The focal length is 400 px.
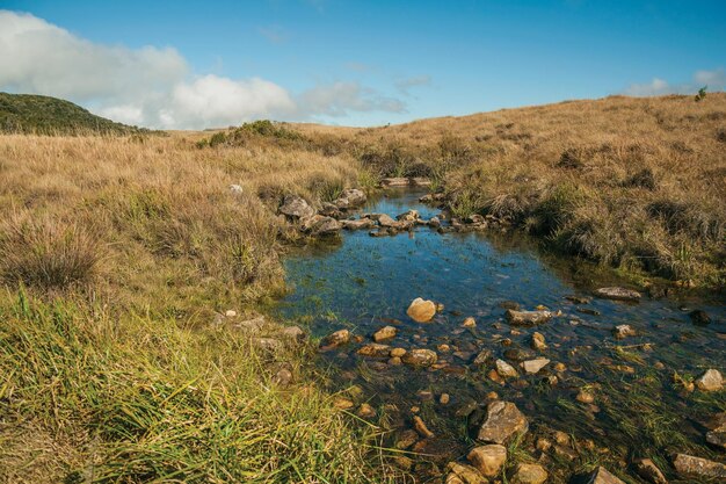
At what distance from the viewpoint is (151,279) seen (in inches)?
230

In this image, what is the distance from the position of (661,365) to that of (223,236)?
22.0ft

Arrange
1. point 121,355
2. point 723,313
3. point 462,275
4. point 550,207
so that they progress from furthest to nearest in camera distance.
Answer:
point 550,207 > point 462,275 > point 723,313 > point 121,355

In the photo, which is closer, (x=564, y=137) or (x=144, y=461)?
(x=144, y=461)

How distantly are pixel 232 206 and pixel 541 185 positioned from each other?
850 cm

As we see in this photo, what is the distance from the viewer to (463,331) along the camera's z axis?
17.4 feet

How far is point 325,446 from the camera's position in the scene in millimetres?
2420

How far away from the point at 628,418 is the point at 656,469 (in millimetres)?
672

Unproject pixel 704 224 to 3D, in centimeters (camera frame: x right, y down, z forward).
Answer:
(638, -32, 752)

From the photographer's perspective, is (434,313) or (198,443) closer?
(198,443)

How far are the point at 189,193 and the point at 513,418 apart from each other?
7.89 metres

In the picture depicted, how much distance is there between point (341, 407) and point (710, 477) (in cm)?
285

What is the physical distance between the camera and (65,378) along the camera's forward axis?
262 cm

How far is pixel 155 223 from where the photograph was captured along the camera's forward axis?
7.54 meters

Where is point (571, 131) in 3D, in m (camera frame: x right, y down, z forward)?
(11.55, -6.11, 22.31)

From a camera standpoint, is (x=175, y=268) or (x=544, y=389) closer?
(x=544, y=389)

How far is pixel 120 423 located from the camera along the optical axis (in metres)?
2.37

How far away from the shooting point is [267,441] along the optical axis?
236 centimetres

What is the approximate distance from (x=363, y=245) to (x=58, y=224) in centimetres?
586

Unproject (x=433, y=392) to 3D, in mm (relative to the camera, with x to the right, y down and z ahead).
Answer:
(698, 1499, 4000)

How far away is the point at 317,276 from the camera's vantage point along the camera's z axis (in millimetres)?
7398

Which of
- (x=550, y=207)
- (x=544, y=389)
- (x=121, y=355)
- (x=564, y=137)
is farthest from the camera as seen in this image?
(x=564, y=137)

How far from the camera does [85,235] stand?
5348 millimetres
